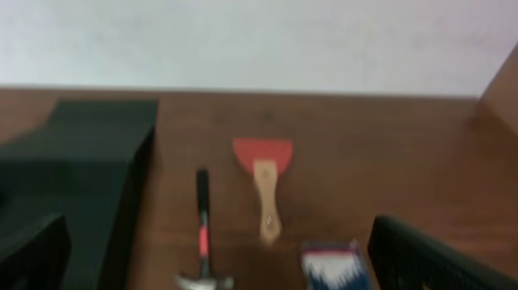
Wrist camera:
Please find the distance between the hammer and the gripper's fingertips. Roughly is fine. Use a full sentence. Measured at the fingertips, my distance to the hammer is 293 mm.
Would the hand remain short of the wooden handle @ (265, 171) following a 400 mm forward move along its axis? Return a boolean. false
is the wooden handle on the gripper's right side
Return a boolean. true
